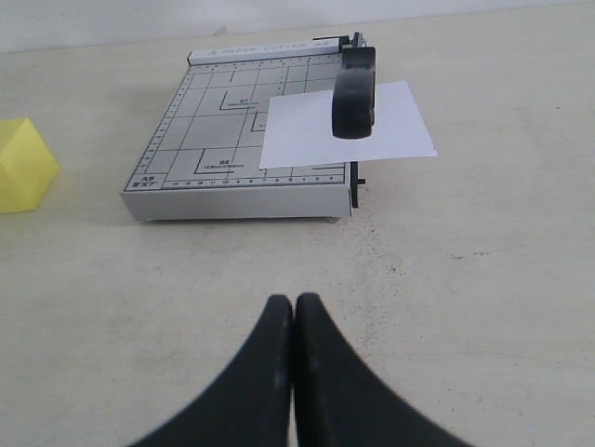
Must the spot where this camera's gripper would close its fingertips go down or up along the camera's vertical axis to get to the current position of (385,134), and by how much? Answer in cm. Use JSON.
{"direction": "up", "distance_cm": 8.5}

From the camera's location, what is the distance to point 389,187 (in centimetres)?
37.4

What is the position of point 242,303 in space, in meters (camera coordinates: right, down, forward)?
(-0.037, 0.068, 0.311)

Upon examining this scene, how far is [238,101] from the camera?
435 millimetres

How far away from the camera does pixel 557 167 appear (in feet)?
1.197

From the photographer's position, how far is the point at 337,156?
1.147 ft

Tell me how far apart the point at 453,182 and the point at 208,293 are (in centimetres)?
20.9

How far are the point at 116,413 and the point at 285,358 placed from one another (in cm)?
22.8

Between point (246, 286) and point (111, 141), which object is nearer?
point (246, 286)

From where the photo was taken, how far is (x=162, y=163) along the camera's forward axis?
1.232 feet

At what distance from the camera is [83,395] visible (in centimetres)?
28.0

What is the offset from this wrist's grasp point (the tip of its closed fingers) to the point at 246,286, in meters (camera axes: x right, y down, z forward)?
(-0.034, 0.026, 0.201)

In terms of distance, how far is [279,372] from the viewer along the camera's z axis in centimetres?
8.1

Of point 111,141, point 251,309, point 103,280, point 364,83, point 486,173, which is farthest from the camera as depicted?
point 111,141

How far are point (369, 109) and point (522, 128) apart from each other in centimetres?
26.8

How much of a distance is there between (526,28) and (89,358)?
0.554m

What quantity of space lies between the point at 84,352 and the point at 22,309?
0.233ft

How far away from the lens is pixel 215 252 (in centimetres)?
34.8

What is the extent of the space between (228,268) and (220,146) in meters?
0.107

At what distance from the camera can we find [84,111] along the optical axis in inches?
21.15

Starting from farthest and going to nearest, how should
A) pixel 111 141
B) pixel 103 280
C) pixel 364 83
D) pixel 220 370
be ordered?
pixel 111 141, pixel 103 280, pixel 220 370, pixel 364 83

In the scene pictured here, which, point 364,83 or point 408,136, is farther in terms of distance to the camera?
point 408,136

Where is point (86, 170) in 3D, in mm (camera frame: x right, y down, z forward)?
(-204, -32, 449)

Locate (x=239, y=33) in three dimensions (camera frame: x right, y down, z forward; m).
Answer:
(-0.078, -0.235, 0.637)

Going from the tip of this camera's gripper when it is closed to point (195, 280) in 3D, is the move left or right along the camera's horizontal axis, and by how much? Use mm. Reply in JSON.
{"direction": "left", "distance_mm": 72}

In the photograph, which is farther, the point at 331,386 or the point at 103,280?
the point at 103,280

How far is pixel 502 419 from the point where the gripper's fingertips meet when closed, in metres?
0.178
